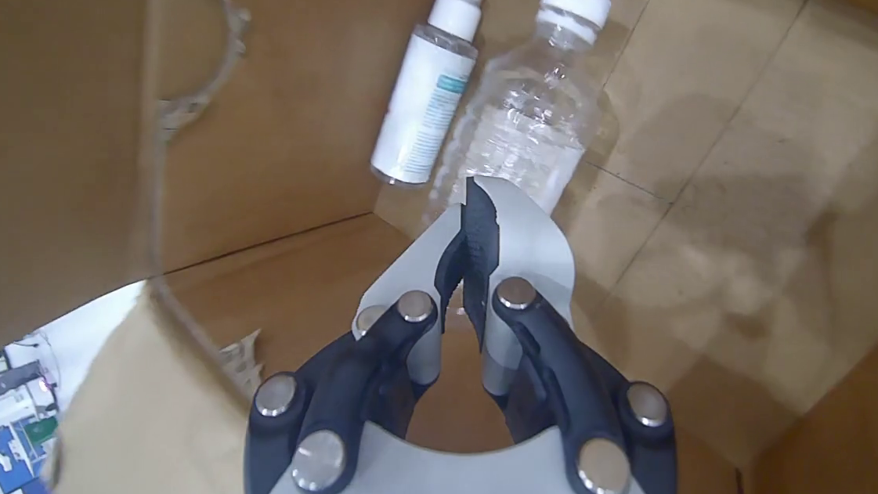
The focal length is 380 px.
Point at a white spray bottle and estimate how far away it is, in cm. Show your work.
Position in the image: (432, 81)
Edge pixels: (404, 55), (470, 77)
Size in the image = √((470 - 404)² + (77 - 55)²) = 70 px
Actual size ≈ 3.9 cm
Distance from the camera = focal length · actual size / size in the image = 380 · 3.9 / 70 = 21.2 cm
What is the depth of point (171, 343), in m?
0.156
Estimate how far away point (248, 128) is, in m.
0.174
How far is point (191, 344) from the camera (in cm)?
15.5
